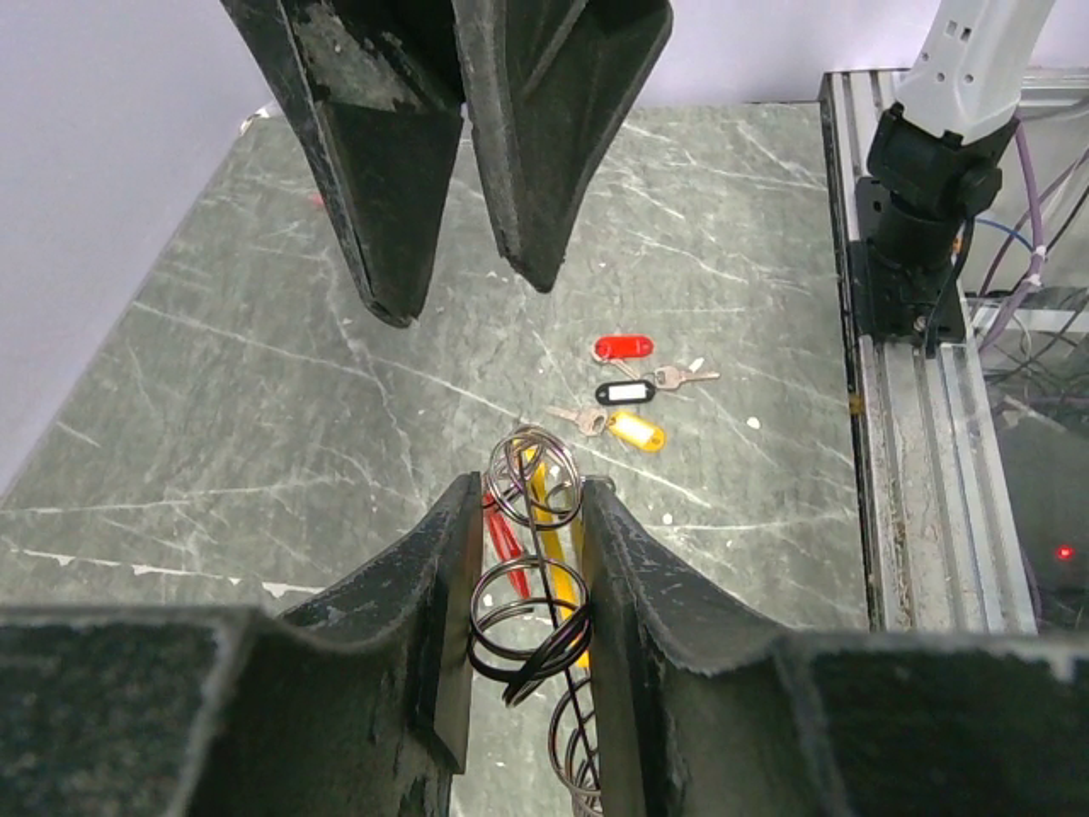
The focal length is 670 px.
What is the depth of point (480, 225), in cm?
69.4
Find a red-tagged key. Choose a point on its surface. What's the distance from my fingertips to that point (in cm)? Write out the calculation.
Where the fingertips would meet: pixel (548, 497), depth ≈ 14.9 cm
Red-tagged key: pixel (610, 348), depth ≈ 57.7 cm
Forward = object depth − fingertip depth = 57.7 − 14.9 = 42.8 cm
Right of the fingertips ≈ 5.7 cm
Down from the fingertips ≈ -7.5 cm
Straight-line distance = √(forward² + right² + down²) = √(42.8² + 5.7² + (-7.5)²) = 43.8 cm
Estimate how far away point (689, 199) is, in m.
0.674
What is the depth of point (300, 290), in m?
0.678
